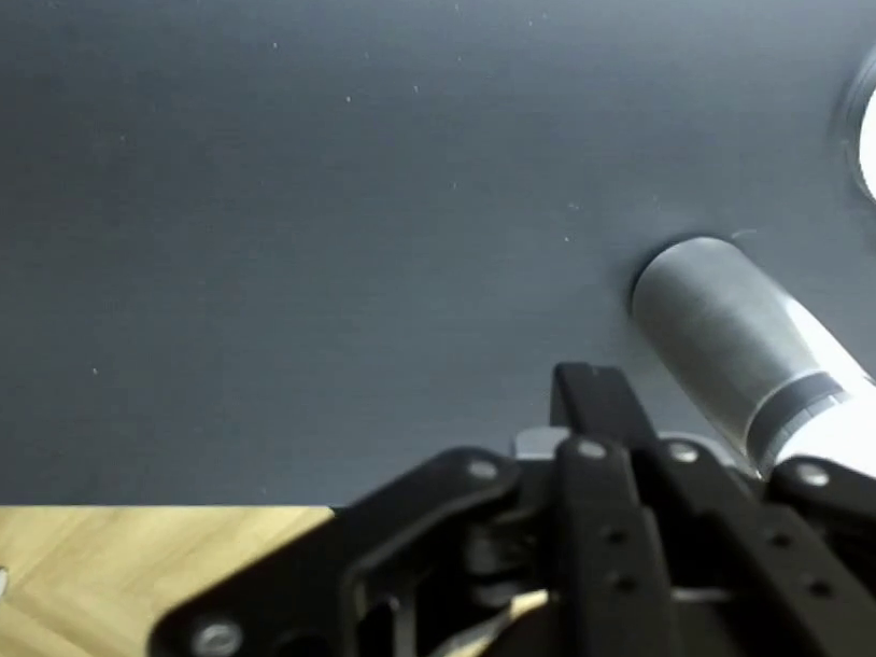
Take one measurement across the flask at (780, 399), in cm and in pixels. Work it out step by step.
Real size ≈ 8.1 cm
Edges: (738, 449), (834, 338)
Size in pixels = √((834 − 738)² + (449 − 338)²) = 147 px
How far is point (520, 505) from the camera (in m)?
0.122
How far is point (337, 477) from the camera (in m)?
0.650
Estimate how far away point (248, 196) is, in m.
0.538
